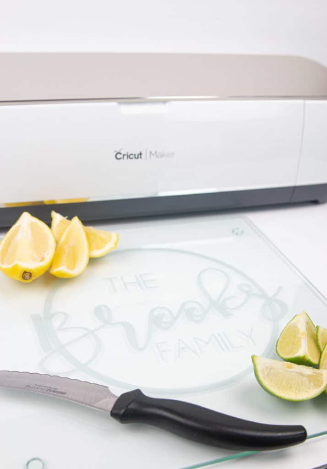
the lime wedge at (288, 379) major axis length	4.9 cm
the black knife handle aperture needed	2.1 cm
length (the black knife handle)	12.0 cm
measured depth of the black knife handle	47.3 cm
